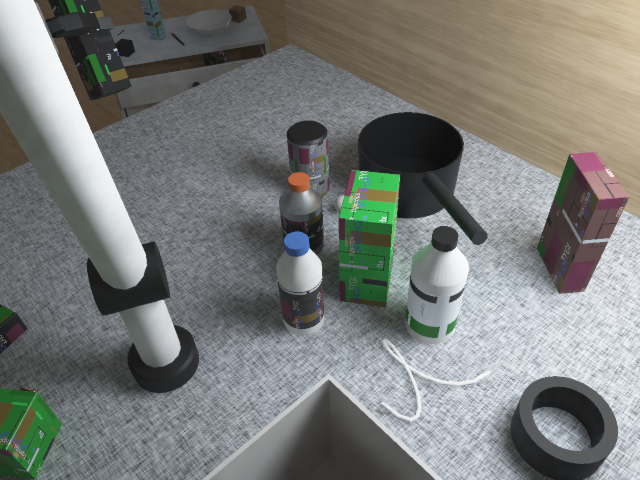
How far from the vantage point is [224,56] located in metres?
2.014

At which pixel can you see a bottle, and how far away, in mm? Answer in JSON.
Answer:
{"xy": [436, 288], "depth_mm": 669}

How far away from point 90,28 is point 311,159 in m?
0.365

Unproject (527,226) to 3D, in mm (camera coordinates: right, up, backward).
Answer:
(332, 22, -900)

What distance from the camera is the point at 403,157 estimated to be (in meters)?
1.030

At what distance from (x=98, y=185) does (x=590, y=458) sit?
554mm

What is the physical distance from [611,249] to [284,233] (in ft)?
1.639

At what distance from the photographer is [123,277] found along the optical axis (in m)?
0.567

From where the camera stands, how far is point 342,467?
2.090 ft

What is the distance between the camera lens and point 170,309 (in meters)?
0.808

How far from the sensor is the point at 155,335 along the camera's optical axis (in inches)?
25.94

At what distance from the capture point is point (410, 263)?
2.800ft

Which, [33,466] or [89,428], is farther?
[89,428]

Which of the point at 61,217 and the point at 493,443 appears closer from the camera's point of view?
the point at 493,443

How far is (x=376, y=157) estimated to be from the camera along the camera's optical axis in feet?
3.328

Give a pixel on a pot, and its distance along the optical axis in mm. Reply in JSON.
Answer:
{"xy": [419, 153], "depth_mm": 1020}

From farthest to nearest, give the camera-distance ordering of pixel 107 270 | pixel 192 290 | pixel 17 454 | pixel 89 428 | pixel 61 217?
pixel 61 217 → pixel 192 290 → pixel 89 428 → pixel 17 454 → pixel 107 270

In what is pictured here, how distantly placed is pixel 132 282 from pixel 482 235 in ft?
1.415

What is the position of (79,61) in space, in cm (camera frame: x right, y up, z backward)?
(-33.7, 25.0, -78.8)
